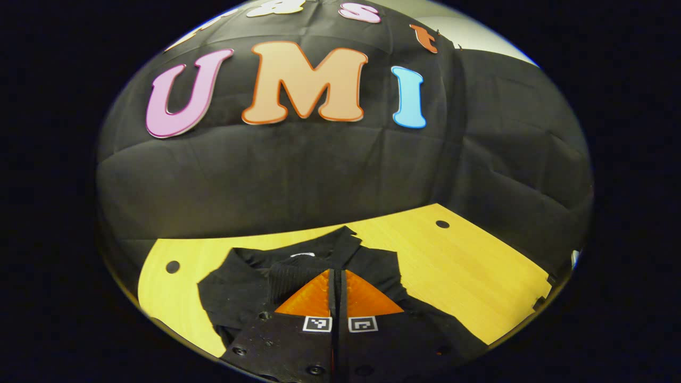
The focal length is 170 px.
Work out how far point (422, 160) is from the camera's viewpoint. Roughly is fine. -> 22 inches
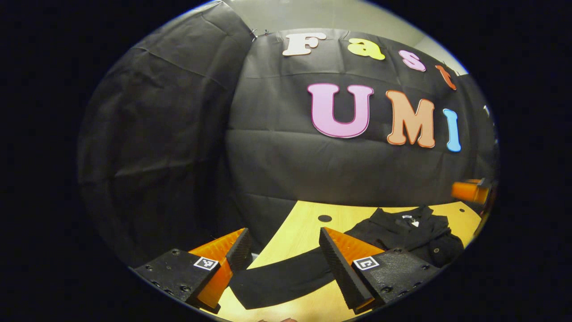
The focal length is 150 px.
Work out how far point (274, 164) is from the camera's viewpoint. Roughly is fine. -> 27 inches
